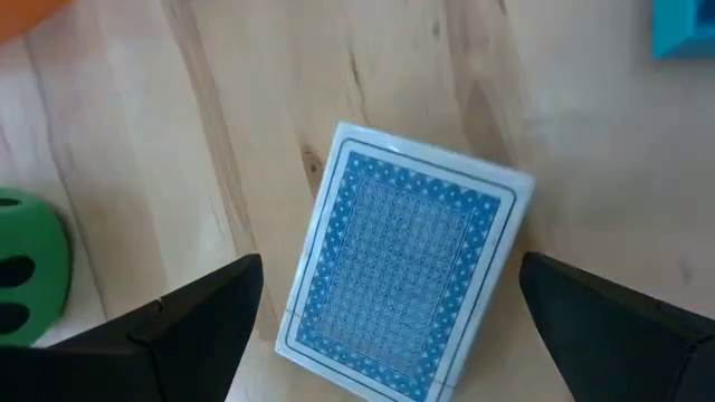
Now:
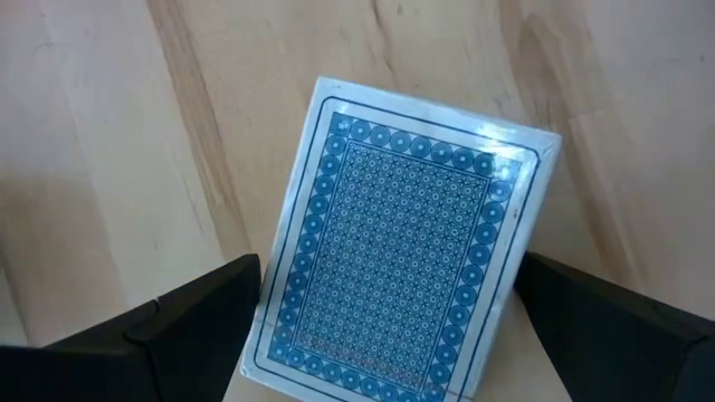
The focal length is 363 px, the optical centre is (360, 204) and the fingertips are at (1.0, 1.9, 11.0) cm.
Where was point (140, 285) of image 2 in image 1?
[178, 273]
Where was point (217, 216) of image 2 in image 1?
[232, 221]
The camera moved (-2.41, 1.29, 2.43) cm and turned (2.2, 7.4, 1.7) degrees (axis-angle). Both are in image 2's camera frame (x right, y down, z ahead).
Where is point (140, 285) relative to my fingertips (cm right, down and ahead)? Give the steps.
Same point in image 1: (178, 273)
Lens distortion: small
Without the rotation = (178, 273) rotated by (-2.2, -7.4, -1.7) degrees = (116, 300)
Shift in x = 116 − 140 = -24 px
Pixels from centre = 116 − 360 = -244 px
Depth = (focal length × move right − pixels from centre × move ahead) ÷ shift = (363 × (-2.41) − (-244) × 2.43) ÷ (-24) = (-874.83 − (-592.92)) ÷ (-24) = -281.91 ÷ (-24) = 11.7 cm
Right of the camera = (x − centre x) × depth ÷ focal length = (140 − 360) × 11.7 ÷ 363 = -7.1 cm
Down from the camera = (y − centre y) × depth ÷ focal length = (285 − 204) × 11.7 ÷ 363 = 2.6 cm
From the fingertips = (right, down, depth) − fingertips = (-7.1, 2.6, 11.7) − (1.0, 1.9, 11.0) = (-8.1, 0.7, 0.7) cm
Between the fingers? no
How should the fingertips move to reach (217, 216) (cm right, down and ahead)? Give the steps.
Same point in image 1: (232, 221)
Lens distortion: small
Without the rotation = (232, 221) rotated by (-2.2, -7.4, -1.7) degrees = (177, 241)
Shift in x = 177 − 217 = -40 px
Pixels from centre = 177 − 360 = -183 px
Depth = (focal length × move right − pixels from centre × move ahead) ÷ shift = (363 × (-2.41) − (-183) × 2.43) ÷ (-40) = (-874.83 − (-444.69)) ÷ (-40) = -430.14 ÷ (-40) = 10.8 cm
Right of the camera = (x − centre x) × depth ÷ focal length = (217 − 360) × 10.8 ÷ 363 = -4.3 cm
Down from the camera = (y − centre y) × depth ÷ focal length = (216 − 204) × 10.8 ÷ 363 = 0.4 cm
From the fingertips = (right, down, depth) − fingertips = (-4.3, 0.4, 10.8) − (1.0, 1.9, 11.0) = (-5.3, -1.5, -0.2) cm
Between the fingers? no
